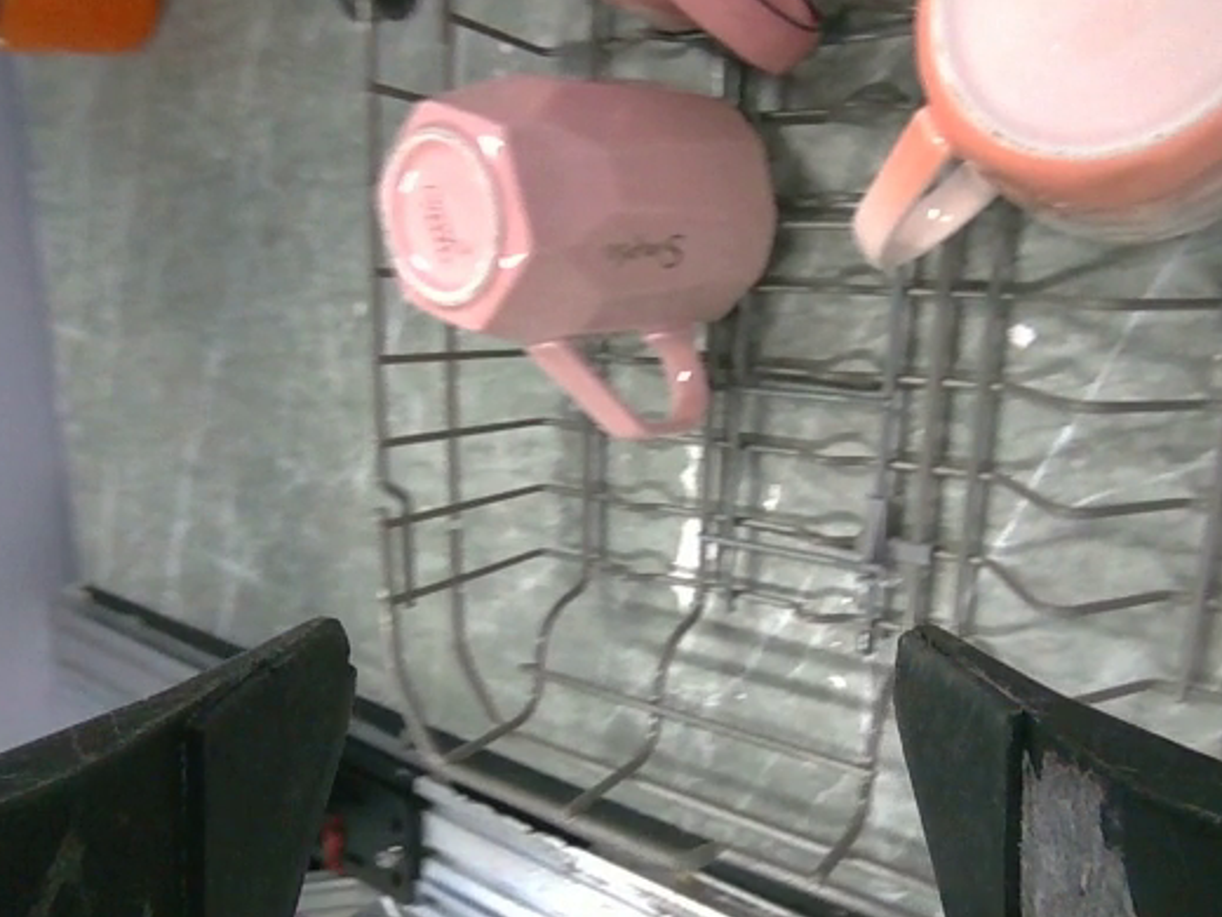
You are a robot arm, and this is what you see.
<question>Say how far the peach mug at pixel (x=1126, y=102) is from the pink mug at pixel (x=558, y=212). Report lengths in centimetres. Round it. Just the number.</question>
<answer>13</answer>
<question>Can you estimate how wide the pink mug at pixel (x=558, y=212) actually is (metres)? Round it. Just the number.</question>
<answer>0.08</answer>
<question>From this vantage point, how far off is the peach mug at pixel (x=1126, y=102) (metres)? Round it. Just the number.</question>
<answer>0.18</answer>
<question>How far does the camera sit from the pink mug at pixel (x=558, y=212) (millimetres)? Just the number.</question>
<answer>243</answer>
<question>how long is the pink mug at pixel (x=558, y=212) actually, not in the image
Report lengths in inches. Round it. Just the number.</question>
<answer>5</answer>
